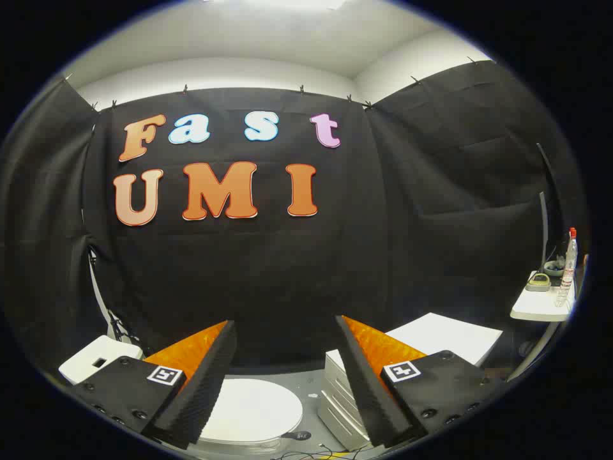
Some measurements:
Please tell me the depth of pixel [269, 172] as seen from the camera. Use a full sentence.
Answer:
As far as I can tell, pixel [269, 172] is 42.9 inches from the camera.
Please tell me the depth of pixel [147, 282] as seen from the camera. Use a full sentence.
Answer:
As far as I can tell, pixel [147, 282] is 36.0 inches from the camera.
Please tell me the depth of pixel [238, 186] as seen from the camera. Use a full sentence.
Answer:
As far as I can tell, pixel [238, 186] is 40.6 inches from the camera.
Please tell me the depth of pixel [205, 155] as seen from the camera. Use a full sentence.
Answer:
As far as I can tell, pixel [205, 155] is 38.6 inches from the camera.
